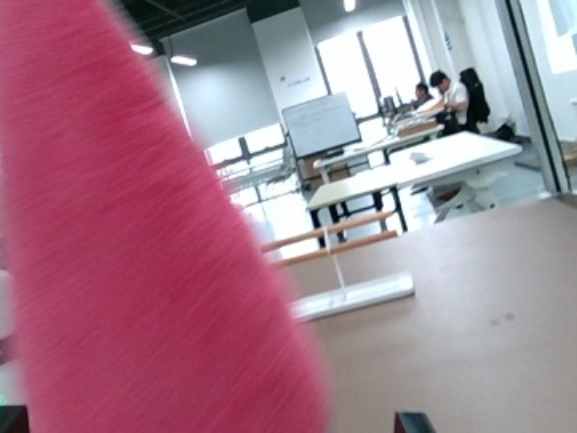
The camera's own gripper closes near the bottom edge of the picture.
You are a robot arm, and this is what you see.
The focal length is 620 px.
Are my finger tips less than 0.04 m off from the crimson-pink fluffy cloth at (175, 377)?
yes
